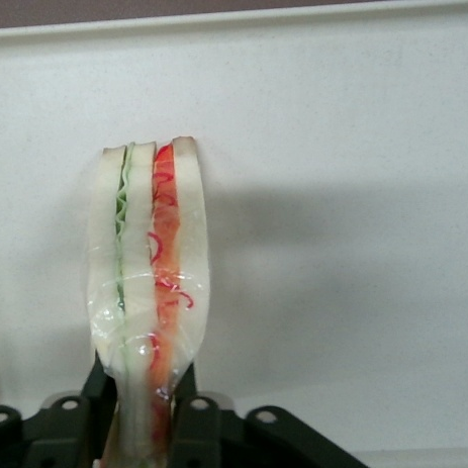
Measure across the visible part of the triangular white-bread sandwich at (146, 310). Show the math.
Actual size ≈ 4.4 cm
Opposite edges: (87, 310), (208, 310)
Apparent size = 208 - 87 = 121 px
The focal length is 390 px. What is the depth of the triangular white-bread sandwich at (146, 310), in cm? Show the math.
Distance = focal length · actual size / apparent size = 390 · 4.4 / 121 = 14.2 cm
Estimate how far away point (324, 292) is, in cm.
21.7
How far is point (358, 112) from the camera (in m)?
0.19
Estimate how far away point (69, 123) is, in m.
0.20
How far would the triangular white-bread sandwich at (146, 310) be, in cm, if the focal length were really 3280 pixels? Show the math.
Distance = focal length · actual size / apparent size = 3280 · 4.4 / 121 = 119.3 cm
